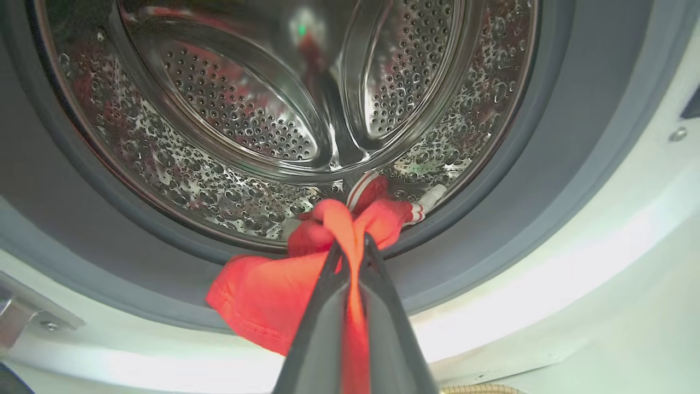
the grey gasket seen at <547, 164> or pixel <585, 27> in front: pixel <585, 27>
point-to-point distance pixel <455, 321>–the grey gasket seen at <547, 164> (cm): 15
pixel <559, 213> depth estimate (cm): 15
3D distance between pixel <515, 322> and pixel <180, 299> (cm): 27
